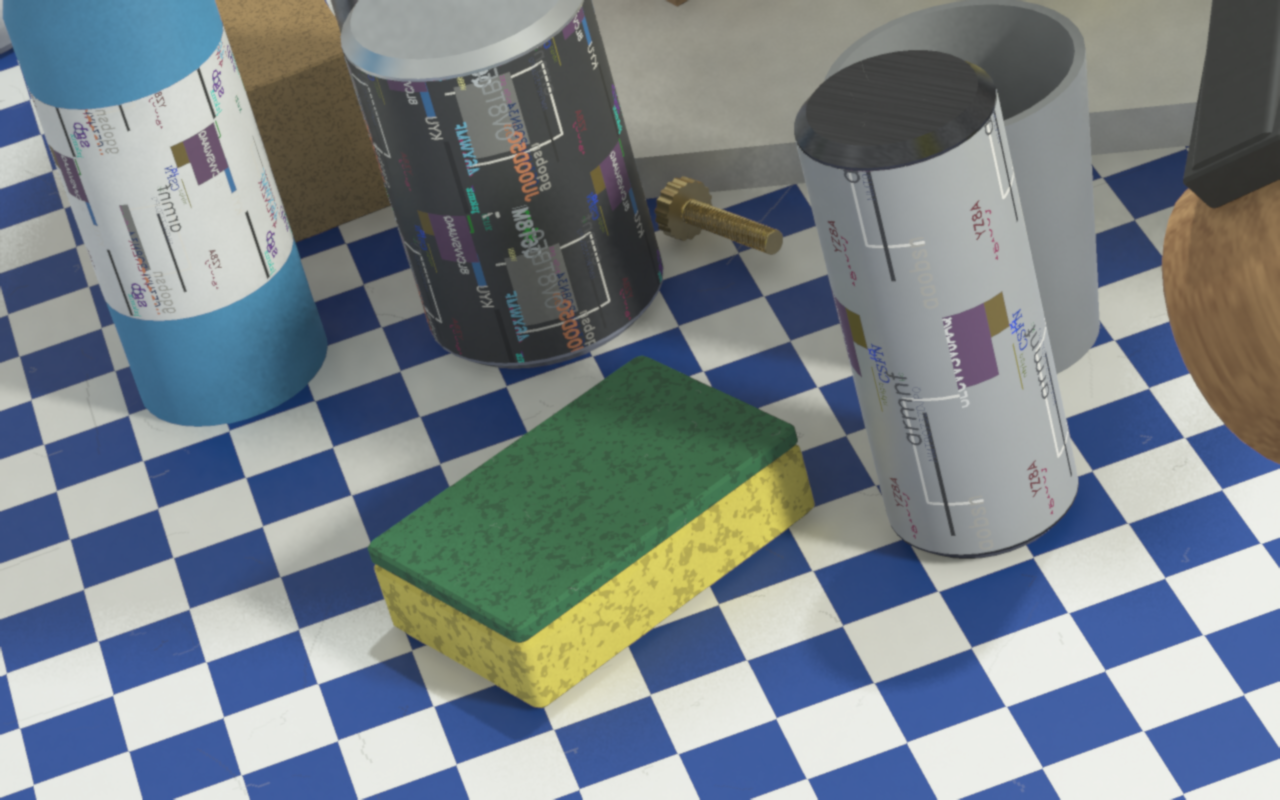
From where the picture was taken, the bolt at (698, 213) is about 1.27 m away.
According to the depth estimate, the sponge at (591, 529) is 1.12 m from the camera.
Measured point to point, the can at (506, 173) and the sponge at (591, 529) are 0.13 m apart.
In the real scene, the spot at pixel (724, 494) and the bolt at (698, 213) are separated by 0.17 m, point to point.
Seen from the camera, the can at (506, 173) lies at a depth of 1.20 m.
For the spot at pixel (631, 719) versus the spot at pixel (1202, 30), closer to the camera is the spot at pixel (631, 719).
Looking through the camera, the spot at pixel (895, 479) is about 1.11 m away.
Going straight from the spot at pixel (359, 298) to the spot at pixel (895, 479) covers 0.25 m.
